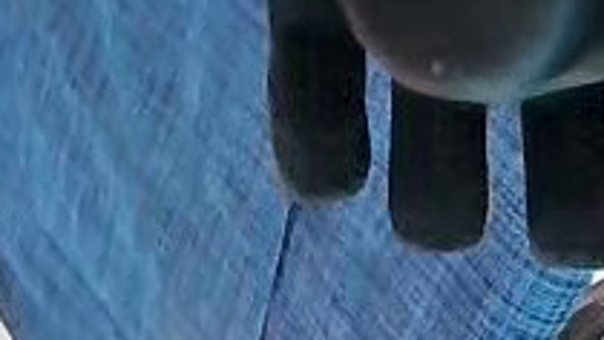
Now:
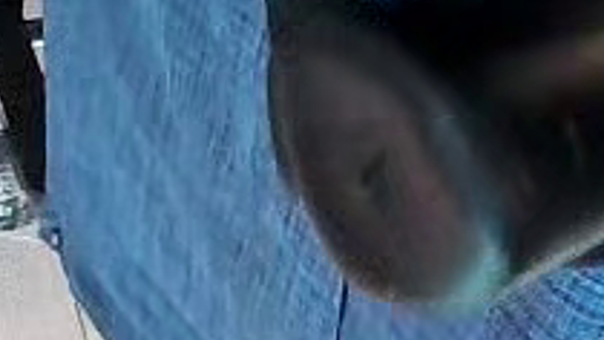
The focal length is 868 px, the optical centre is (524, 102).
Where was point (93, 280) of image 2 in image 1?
out of view
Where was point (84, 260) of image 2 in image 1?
out of view
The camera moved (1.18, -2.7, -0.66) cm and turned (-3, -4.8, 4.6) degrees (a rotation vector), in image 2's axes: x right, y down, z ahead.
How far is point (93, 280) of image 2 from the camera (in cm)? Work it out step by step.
Match in image 1: out of view, so can't triangulate
Depth ≈ 55.4 cm
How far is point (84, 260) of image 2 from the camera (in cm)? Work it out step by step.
Match in image 1: out of view, so can't triangulate
Depth ≈ 55.4 cm
